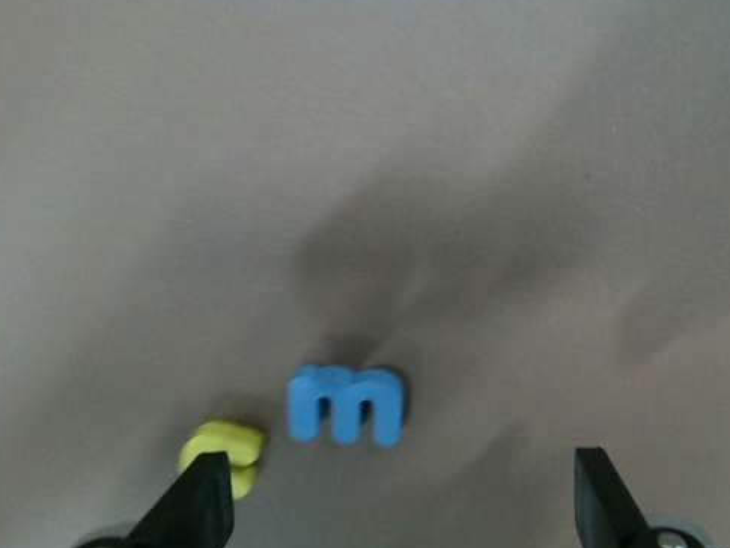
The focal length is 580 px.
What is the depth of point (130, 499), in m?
0.209
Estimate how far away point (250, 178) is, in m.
0.175
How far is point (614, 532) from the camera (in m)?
0.114
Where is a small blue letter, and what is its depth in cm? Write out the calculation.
Position in the image: (334, 386)
Opposite edges: (288, 402), (404, 408)
Apparent span = sqrt((404 - 288)^2 + (408 - 402)^2) = 116 px
Physical span ≈ 3.8 cm
Distance from the camera = focal length * physical span / apparent span = 580 * 3.8 / 116 = 19.0 cm
